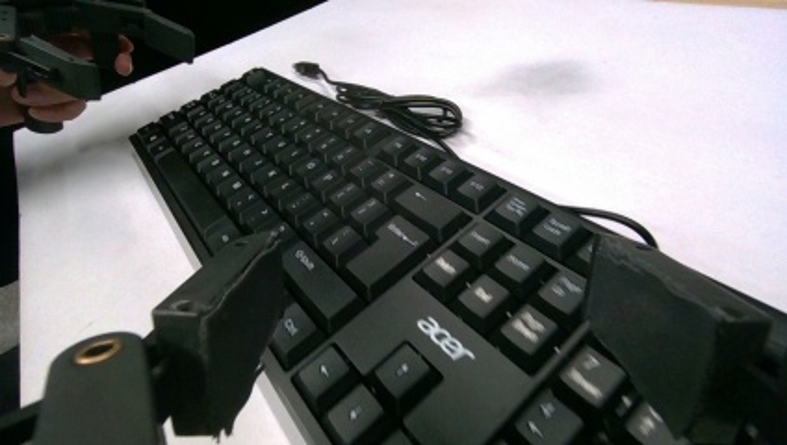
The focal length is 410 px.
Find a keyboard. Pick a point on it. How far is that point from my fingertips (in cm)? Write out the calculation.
Where the fingertips would meet: pixel (425, 246), depth ≈ 11.2 cm
Keyboard: pixel (435, 347), depth ≈ 13.4 cm
Ahead = object depth - fingertip depth = 13.4 - 11.2 = 2.2 cm
Right of the fingertips ≈ 0.5 cm
Down from the fingertips ≈ 3.5 cm
Total distance = √(ahead² + right² + down²) = √(2.2² + 0.5² + 3.5²) = 4.2 cm
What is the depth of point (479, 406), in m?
0.12
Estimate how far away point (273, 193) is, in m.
0.21
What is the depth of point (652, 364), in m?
0.07
